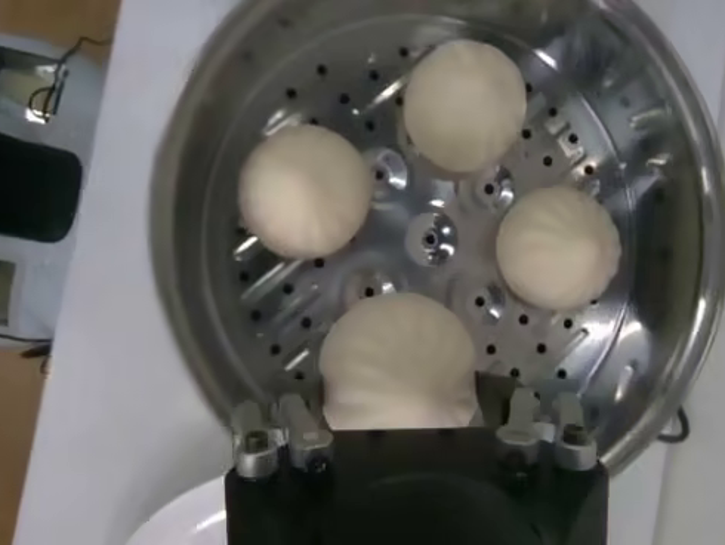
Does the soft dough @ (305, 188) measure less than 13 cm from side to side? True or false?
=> True.
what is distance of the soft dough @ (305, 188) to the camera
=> Its depth is about 25.9 cm.
